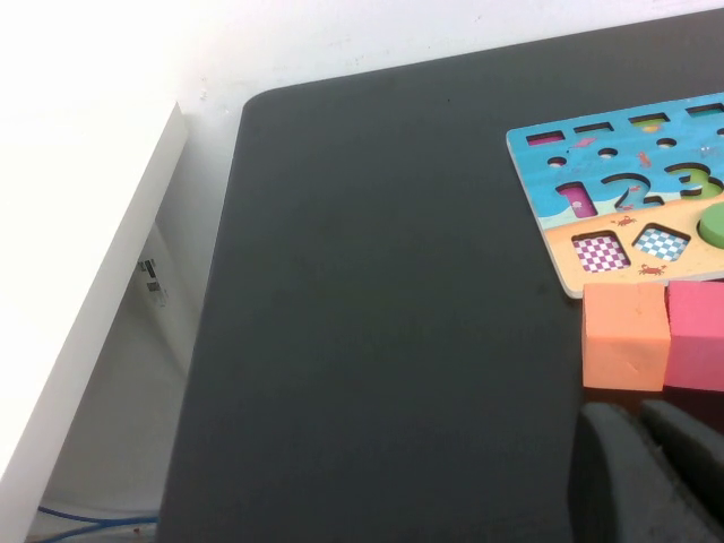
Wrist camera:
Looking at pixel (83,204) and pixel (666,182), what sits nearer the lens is pixel (666,182).
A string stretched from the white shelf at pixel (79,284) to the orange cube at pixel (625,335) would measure 37 centimeters.
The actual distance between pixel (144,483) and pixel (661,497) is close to 96 centimeters.
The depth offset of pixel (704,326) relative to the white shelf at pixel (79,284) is -17 centimeters.
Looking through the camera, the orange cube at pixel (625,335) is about 33 centimeters away.
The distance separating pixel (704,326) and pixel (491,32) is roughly 48 centimeters.
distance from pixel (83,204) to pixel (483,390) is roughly 40 centimeters
